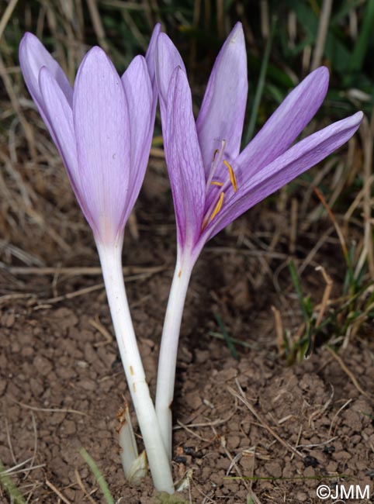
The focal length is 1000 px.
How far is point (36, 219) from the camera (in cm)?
44.7
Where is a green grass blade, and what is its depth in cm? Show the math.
Pixel: (261, 84)
Edge pixels: (247, 143), (275, 18)
Apparent size = sqrt((275 - 247)^2 + (143 - 18)^2) = 128 px
Real size: about 5.0 cm
Depth = focal length * real size / apparent size = 1000 * 5.0 / 128 = 39.1 cm
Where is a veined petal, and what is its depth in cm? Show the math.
Pixel: (102, 143)
Edge pixels: (96, 47), (109, 241)
Apparent size = sqrt((109 - 96)^2 + (241 - 47)^2) = 194 px
Real size: about 5.2 cm
Depth = focal length * real size / apparent size = 1000 * 5.2 / 194 = 26.8 cm
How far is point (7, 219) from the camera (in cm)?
44.8
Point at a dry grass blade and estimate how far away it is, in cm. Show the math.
Pixel: (79, 270)
Edge pixels: (0, 266), (164, 269)
Apparent size = sqrt((164 - 0)^2 + (269 - 266)^2) = 164 px
Real size: about 6.4 cm
Depth = focal length * real size / apparent size = 1000 * 6.4 / 164 = 39.0 cm
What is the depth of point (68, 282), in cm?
39.3
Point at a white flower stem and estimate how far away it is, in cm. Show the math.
Pixel: (133, 367)
Edge pixels: (101, 243), (168, 492)
Apparent size = sqrt((168 - 101)^2 + (492 - 243)^2) = 258 px
Real size: about 7.3 cm
Depth = focal length * real size / apparent size = 1000 * 7.3 / 258 = 28.3 cm
